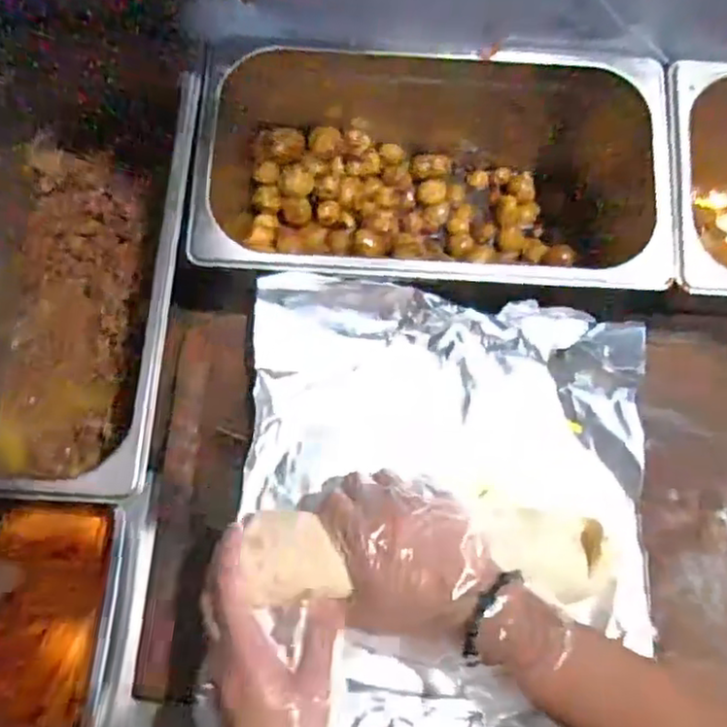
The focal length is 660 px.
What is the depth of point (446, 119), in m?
0.446
